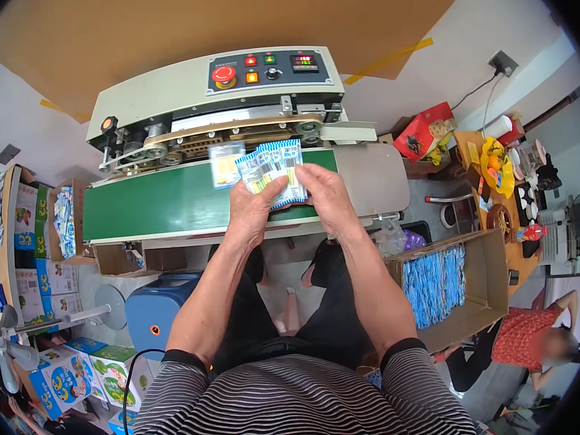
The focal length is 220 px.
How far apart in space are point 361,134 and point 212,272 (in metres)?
0.381

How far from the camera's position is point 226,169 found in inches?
15.98

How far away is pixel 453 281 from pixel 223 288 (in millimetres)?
920

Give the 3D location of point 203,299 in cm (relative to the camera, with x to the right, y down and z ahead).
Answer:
(-12.7, 12.3, 29.8)

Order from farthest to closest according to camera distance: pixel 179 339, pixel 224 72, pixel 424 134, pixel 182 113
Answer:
1. pixel 424 134
2. pixel 182 113
3. pixel 224 72
4. pixel 179 339

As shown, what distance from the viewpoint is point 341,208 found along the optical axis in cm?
32.4

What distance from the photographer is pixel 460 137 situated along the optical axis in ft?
2.217

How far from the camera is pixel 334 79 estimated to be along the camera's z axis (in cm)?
35.2

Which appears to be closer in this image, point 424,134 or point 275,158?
point 275,158

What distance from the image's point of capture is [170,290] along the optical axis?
25.43 inches

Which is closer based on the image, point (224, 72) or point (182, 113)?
point (224, 72)

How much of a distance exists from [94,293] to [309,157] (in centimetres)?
139.8

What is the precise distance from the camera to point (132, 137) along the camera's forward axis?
0.338m

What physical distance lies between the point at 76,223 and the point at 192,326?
0.861 metres

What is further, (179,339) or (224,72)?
(224,72)

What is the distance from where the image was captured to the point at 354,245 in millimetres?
333

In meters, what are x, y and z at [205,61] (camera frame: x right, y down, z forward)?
(-0.162, -0.310, 0.338)

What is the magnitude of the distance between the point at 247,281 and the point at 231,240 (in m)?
0.273

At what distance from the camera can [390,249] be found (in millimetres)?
829

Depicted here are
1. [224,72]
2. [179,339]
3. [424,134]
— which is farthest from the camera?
[424,134]

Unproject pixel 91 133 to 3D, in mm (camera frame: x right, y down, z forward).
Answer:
(-418, -179, 303)

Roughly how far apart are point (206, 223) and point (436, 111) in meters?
1.011

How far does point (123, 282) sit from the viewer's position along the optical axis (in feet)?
3.067
